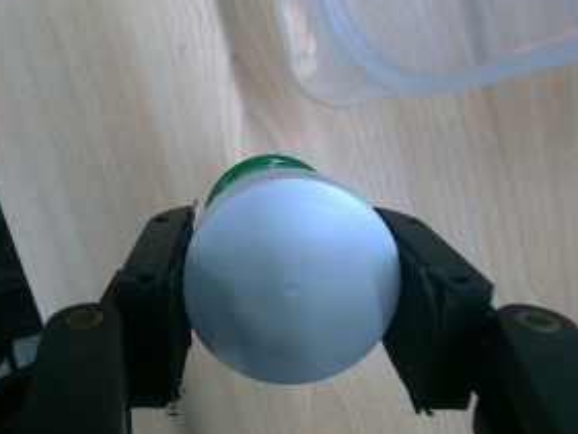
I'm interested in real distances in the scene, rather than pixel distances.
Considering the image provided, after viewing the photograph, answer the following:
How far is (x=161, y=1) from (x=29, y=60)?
2.75 inches

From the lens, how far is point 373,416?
257 mm

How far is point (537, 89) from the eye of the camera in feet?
0.805

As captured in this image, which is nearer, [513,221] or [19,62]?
[19,62]

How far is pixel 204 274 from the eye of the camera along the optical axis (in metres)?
0.080

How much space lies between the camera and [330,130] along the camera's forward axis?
0.757ft

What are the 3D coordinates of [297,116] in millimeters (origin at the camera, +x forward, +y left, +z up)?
(227, -4, 51)

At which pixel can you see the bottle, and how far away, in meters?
(289,274), 0.081 meters

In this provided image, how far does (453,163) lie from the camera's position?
0.798ft

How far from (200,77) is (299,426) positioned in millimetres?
195

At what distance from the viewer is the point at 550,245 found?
259mm

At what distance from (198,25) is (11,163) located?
115mm

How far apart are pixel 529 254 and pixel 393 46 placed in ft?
0.442

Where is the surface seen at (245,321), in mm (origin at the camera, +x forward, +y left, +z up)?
(82, 8, -19)

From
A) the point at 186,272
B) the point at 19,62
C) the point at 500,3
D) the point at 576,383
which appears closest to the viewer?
the point at 576,383

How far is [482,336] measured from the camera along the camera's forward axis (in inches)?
2.93

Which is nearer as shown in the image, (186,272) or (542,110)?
(186,272)

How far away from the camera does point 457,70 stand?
0.237 m
